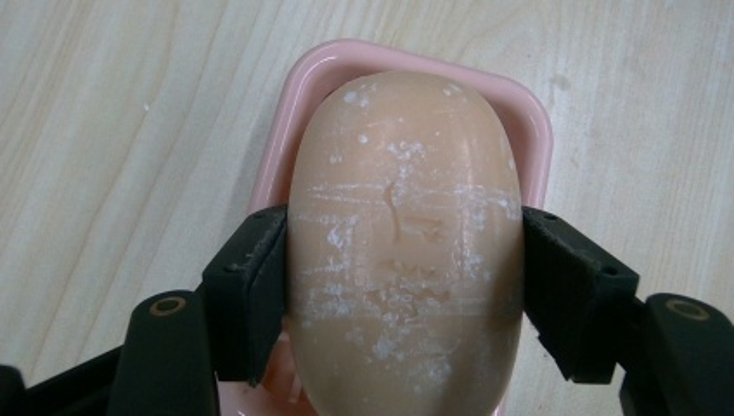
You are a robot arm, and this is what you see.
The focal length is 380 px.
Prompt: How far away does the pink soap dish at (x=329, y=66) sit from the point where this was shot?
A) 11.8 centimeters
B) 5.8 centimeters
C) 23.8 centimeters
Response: A

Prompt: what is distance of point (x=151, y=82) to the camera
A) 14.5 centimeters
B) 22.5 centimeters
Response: A

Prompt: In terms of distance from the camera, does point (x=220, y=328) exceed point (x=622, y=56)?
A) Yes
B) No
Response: B

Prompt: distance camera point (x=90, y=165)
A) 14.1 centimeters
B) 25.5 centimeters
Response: A

